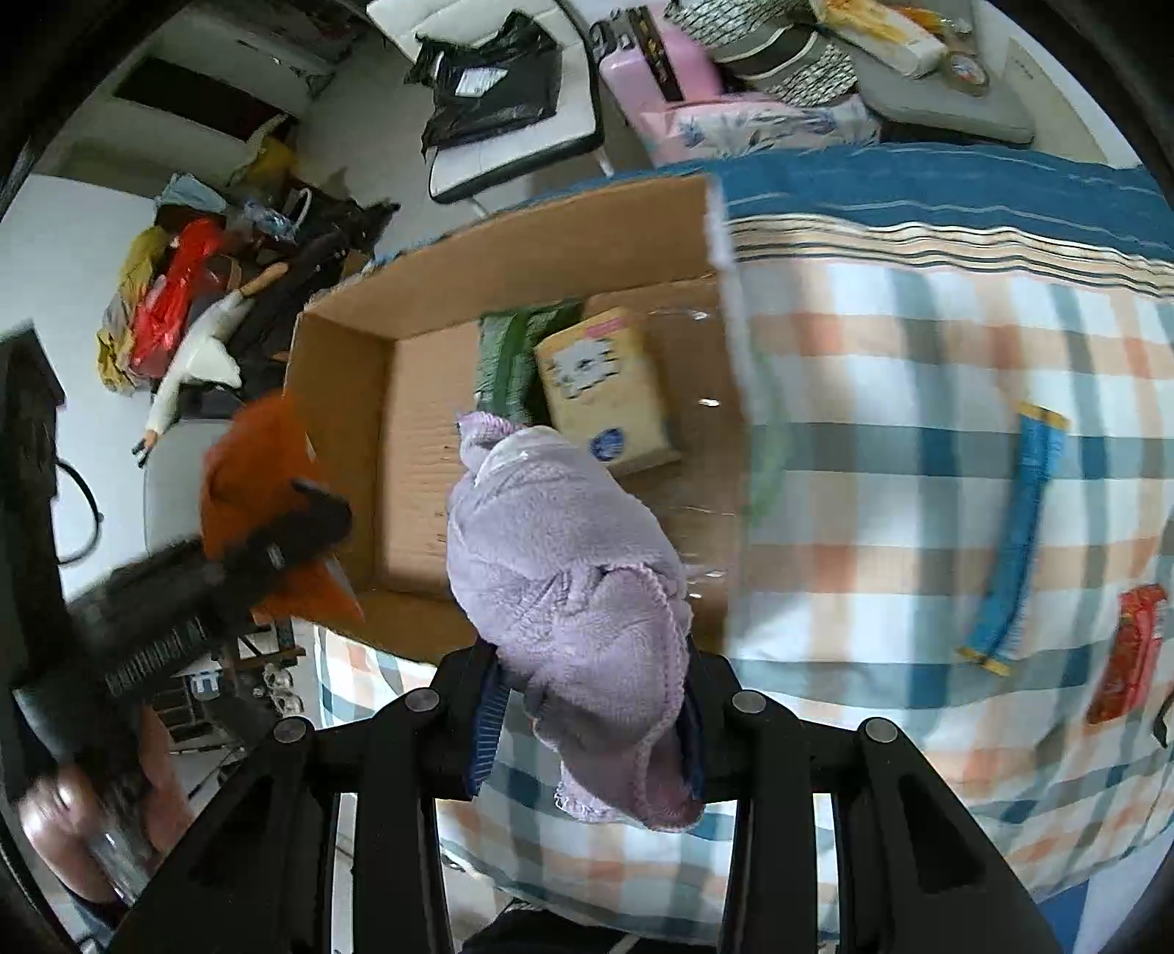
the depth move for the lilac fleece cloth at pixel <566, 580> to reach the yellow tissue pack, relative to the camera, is farther
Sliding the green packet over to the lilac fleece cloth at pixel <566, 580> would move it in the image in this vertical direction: down.
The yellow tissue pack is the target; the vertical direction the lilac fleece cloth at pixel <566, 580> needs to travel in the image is up.
